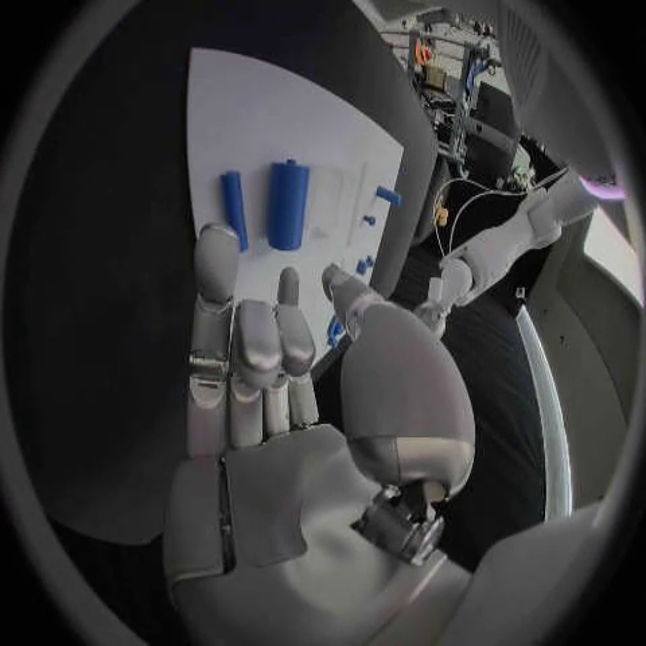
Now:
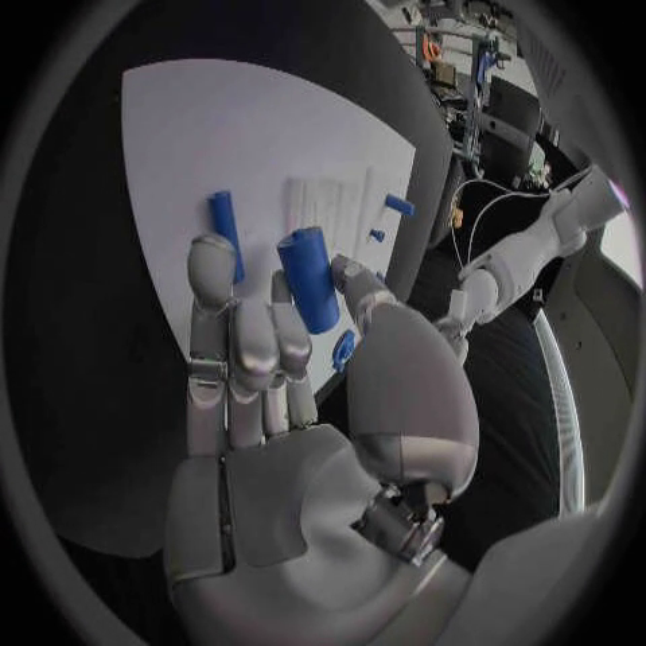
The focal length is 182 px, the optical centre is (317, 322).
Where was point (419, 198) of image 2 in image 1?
[405, 191]
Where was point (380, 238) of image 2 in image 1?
[371, 223]
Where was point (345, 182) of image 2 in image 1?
[344, 173]
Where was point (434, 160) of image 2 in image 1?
[419, 159]
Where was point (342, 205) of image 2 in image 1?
[341, 192]
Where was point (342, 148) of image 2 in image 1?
[343, 144]
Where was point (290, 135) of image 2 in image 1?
[305, 130]
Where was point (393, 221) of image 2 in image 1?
[383, 209]
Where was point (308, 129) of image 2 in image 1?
[319, 127]
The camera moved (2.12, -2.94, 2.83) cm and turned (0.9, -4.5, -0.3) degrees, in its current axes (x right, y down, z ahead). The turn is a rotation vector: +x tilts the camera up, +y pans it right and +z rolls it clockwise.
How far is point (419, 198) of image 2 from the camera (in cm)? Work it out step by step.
Match in image 1: (405, 191)
Lens distortion: too large to triangulate
Depth ~ 36.6 cm
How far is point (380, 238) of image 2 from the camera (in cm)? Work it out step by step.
Match in image 1: (371, 223)
Lens distortion: too large to triangulate
Depth ~ 23.4 cm
